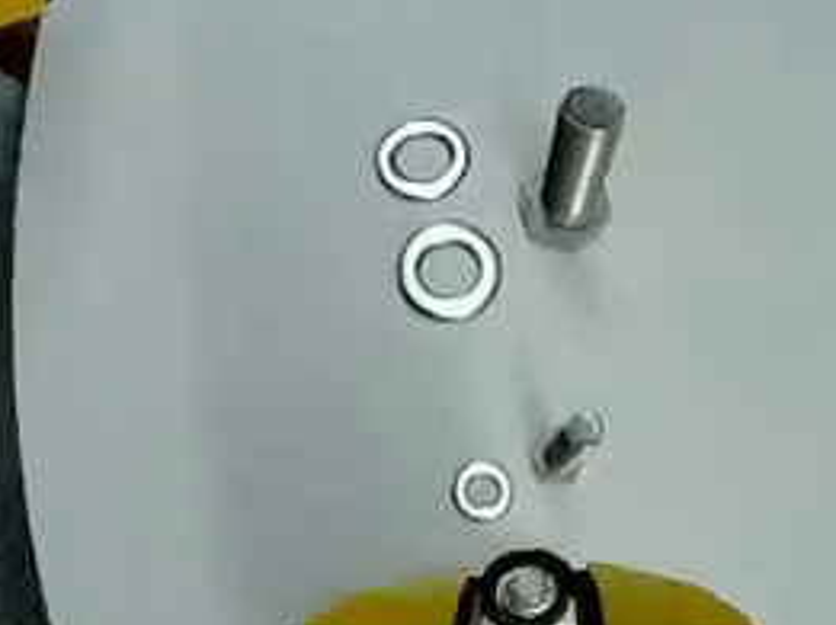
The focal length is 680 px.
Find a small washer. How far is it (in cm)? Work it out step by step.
Location: (427, 190)
Opposite edges: (376, 160), (466, 160)
Size in the image = 466 - 376 = 90 px
Actual size ≈ 3.5 cm
Distance = focal length * actual size / size in the image = 680 * 3.5 / 90 = 26.4 cm
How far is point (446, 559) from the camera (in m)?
0.204
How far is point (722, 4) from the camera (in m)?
0.302
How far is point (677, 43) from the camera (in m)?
0.289
